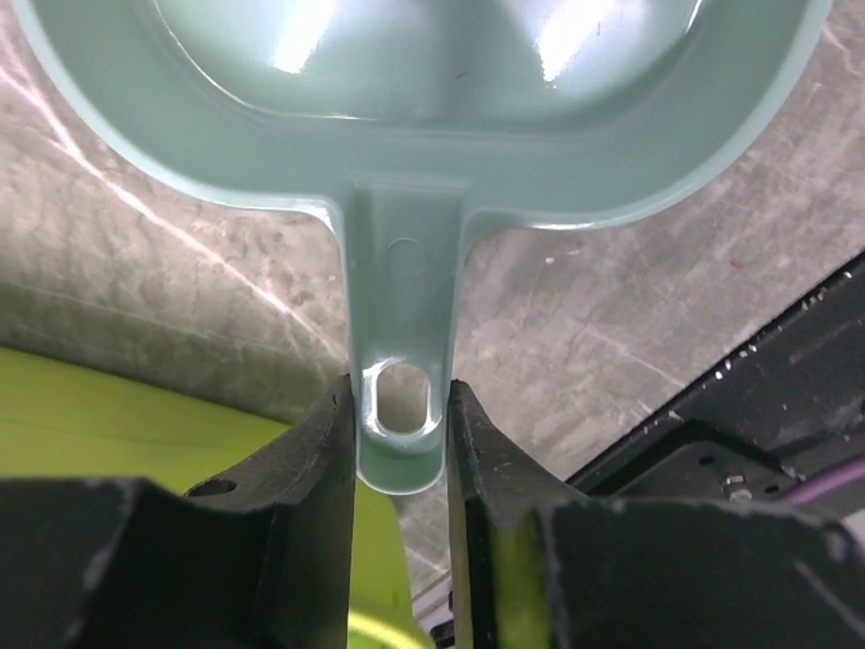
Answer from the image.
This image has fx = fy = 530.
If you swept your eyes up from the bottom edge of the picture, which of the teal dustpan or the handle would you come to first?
the handle
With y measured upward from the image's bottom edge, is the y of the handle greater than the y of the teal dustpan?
no
